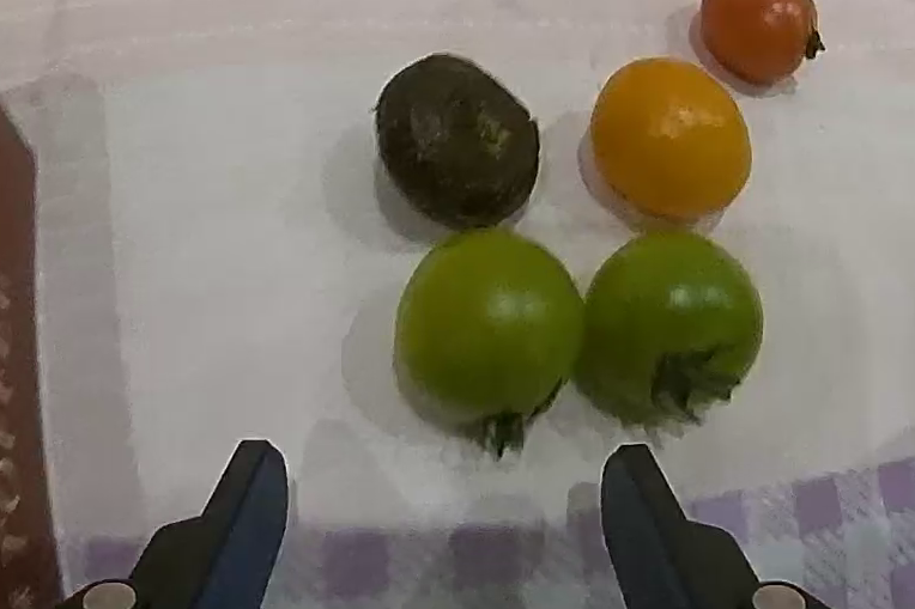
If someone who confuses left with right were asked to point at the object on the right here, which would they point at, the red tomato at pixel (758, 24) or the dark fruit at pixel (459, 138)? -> the dark fruit
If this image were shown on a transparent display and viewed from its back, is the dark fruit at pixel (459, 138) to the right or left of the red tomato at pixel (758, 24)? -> right
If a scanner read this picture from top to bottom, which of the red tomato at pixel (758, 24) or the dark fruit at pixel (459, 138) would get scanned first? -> the red tomato
